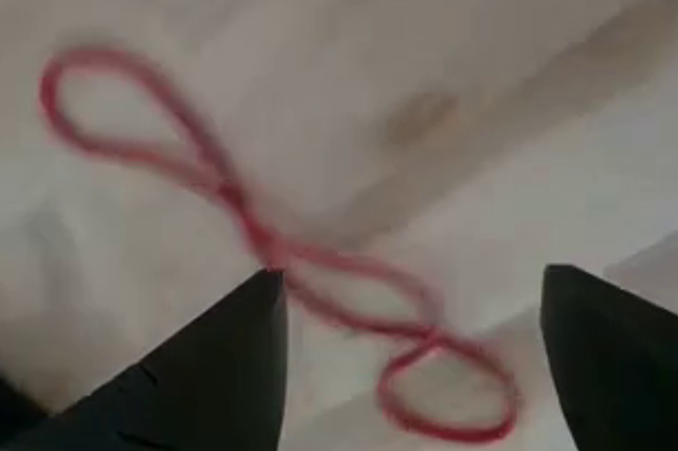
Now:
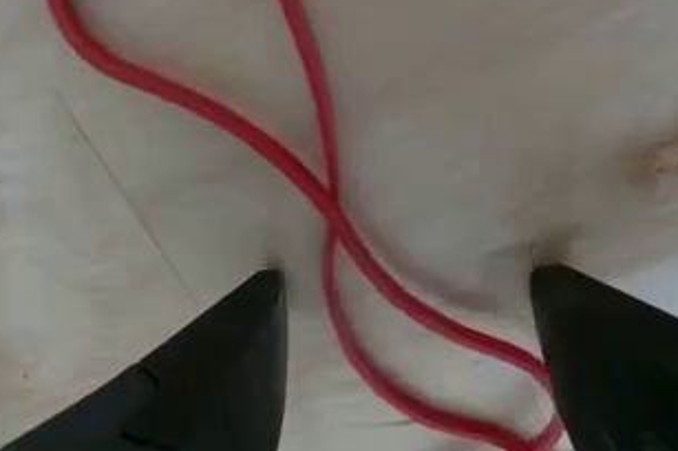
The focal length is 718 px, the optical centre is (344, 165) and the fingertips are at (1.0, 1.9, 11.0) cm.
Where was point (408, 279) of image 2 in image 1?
[308, 235]
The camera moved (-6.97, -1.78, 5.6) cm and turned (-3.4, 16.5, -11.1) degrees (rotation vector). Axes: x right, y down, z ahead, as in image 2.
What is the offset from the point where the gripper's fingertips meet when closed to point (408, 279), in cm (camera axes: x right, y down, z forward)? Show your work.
Same point in image 1: (308, 235)
Lens distortion: small
With the camera's turn undone = (308, 235) rotated by (3.4, -16.5, 11.1) degrees = (84, 166)
Parallax in x = 84 - 408 = -324 px
Pixels from centre = 84 - 344 = -260 px
Depth = (focal length * move right - pixels from centre * move ahead) / parallax = (718 * (-6.97) - (-260) * 5.6) / (-324) = (-5004.46 - (-1456)) / (-324) = -3548.46 / (-324) = 11.0 cm
Right of the camera = (x - centre x) * depth / focal length = (408 - 344) * 11.0 / 718 = 1.0 cm
Down from the camera = (y - centre y) * depth / focal length = (279 - 165) * 11.0 / 718 = 1.7 cm
From the fingertips = (right, down, depth) - fingertips = (1.0, 1.7, 11.0) - (1.0, 1.9, 11.0) = (0.0, -0.2, 0.0) cm
Between the fingers? yes
